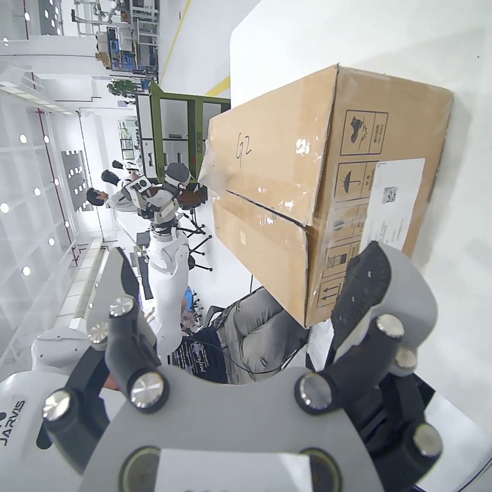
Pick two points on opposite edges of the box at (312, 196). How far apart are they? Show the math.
Physical span ≈ 23.7 cm
Endpoints: (287, 310), (341, 67)
Span in the image = √((341 - 287)² + (310 - 67)²) = 249 px
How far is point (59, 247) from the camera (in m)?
5.73
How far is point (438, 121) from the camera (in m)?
0.20
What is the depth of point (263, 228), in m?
0.28
